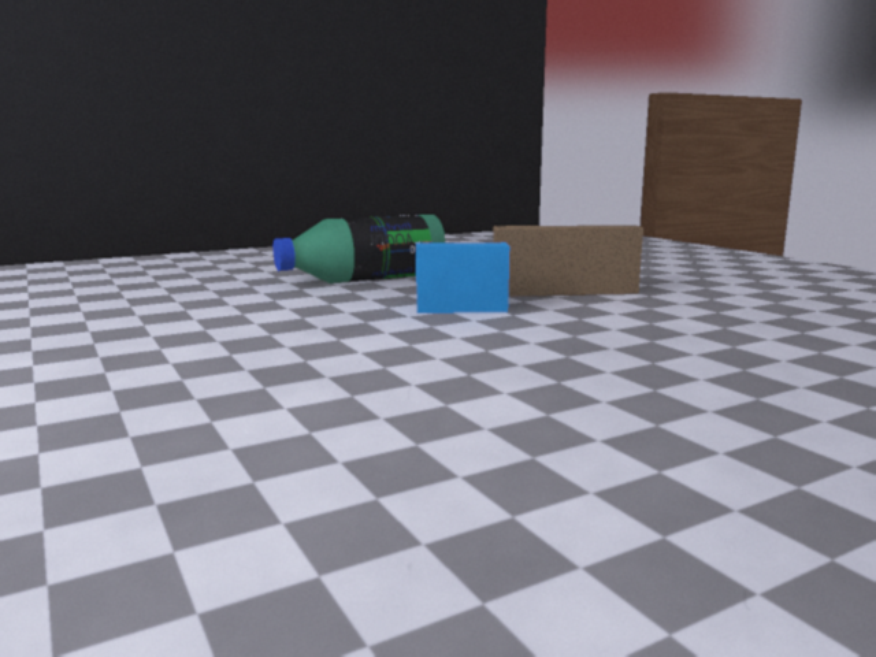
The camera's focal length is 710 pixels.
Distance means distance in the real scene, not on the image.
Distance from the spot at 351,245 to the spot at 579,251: 20.7 centimeters
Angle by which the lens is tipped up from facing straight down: 76 degrees
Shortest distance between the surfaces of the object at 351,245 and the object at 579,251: 7.7 centimeters
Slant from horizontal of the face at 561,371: 0 degrees
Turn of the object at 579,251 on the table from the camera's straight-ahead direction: 85 degrees
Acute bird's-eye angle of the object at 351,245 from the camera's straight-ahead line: 64 degrees
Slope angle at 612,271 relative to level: 90 degrees
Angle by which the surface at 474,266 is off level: 90 degrees
